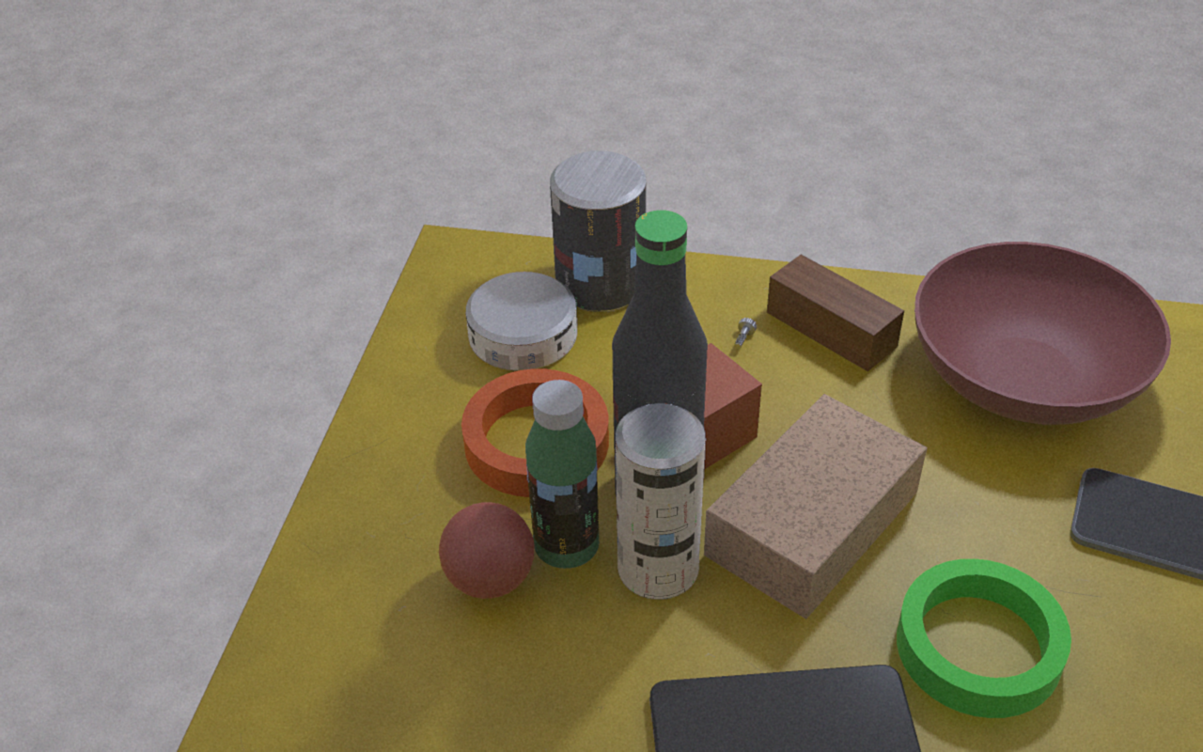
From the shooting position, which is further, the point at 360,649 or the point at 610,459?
the point at 610,459

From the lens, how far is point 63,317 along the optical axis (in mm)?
2396

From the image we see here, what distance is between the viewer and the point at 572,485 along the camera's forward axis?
0.82m

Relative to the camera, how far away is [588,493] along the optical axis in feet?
2.73

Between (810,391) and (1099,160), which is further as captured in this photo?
(1099,160)

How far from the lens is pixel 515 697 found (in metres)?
0.80

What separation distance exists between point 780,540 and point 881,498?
0.250ft

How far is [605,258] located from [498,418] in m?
0.15

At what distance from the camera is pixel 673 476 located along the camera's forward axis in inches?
30.12

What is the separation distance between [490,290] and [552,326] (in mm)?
65

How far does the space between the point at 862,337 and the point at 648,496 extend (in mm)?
284

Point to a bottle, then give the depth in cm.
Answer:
(562,477), 80.9 cm

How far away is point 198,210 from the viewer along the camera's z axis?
8.604 ft

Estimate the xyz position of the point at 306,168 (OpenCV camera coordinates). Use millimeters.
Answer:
(-609, -429, 2718)

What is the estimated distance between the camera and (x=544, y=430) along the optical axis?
79.6cm

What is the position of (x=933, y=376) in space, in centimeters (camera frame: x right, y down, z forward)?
(25.2, 0.0, 99.5)

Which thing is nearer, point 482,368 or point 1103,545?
point 1103,545

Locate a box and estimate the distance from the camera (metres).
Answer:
[813,504], 0.846 metres

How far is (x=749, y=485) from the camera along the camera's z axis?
33.79 inches
